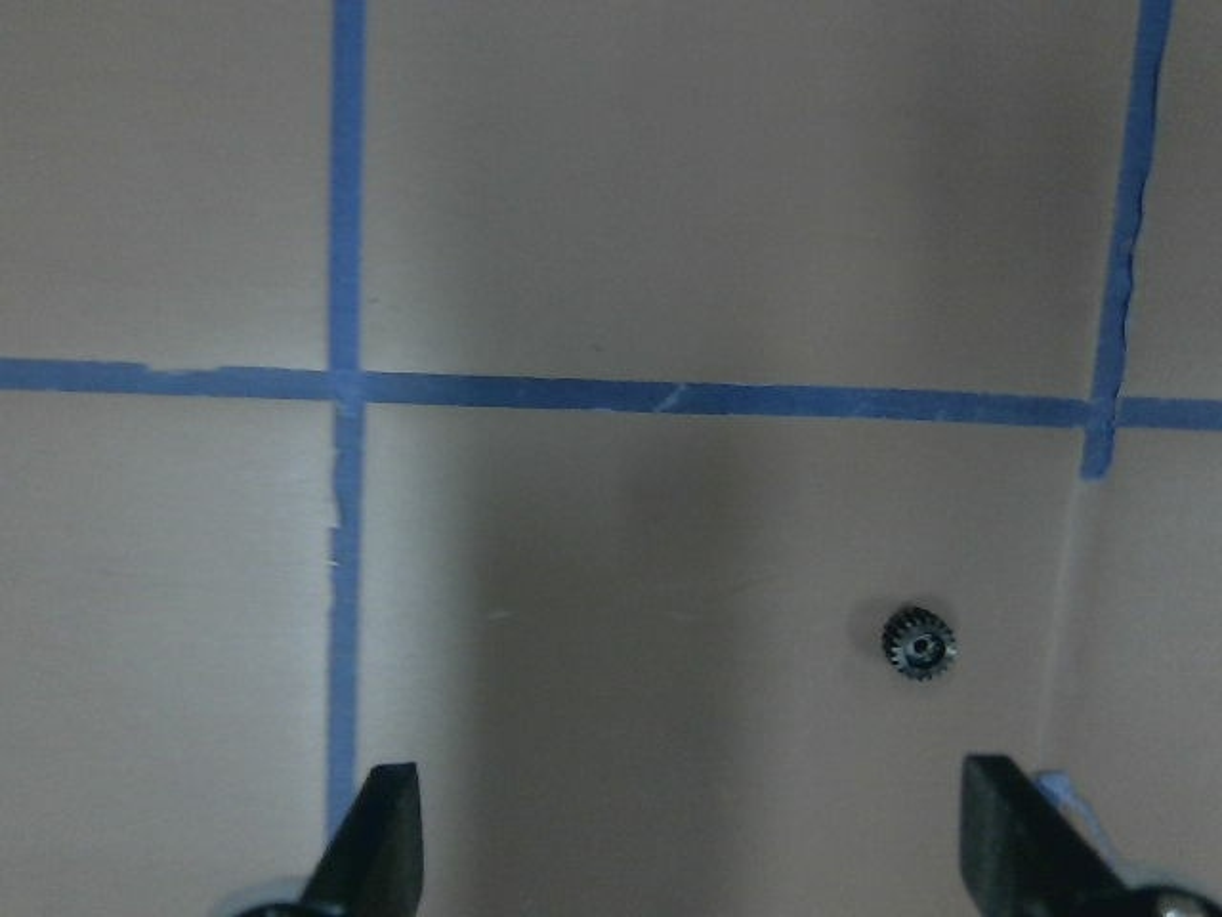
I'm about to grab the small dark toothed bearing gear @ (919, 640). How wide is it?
Close to 25 millimeters.
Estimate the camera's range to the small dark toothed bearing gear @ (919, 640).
That's 295 millimeters.
